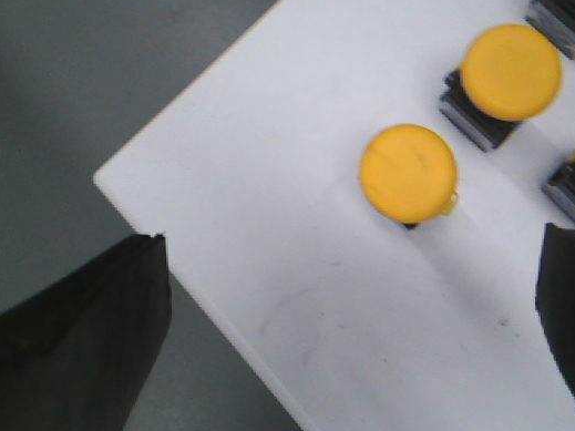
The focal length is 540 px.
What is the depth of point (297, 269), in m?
0.277
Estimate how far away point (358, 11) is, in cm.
29.9
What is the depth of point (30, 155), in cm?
108.0
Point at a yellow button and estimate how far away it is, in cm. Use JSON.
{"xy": [511, 68], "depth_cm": 21.1}
